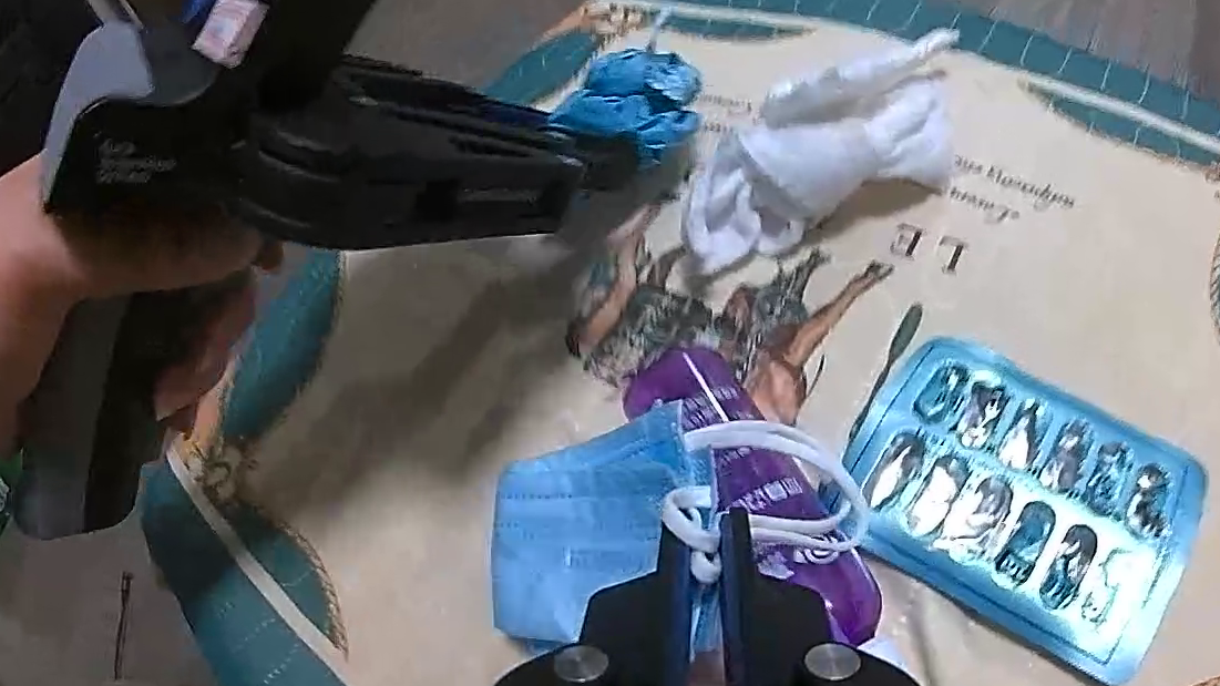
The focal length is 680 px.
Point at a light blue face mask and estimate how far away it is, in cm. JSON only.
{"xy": [575, 515], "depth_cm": 14.4}
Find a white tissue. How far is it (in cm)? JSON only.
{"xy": [846, 125], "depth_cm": 20.4}
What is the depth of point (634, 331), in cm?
22.5
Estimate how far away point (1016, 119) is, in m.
0.238
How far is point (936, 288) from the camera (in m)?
0.209
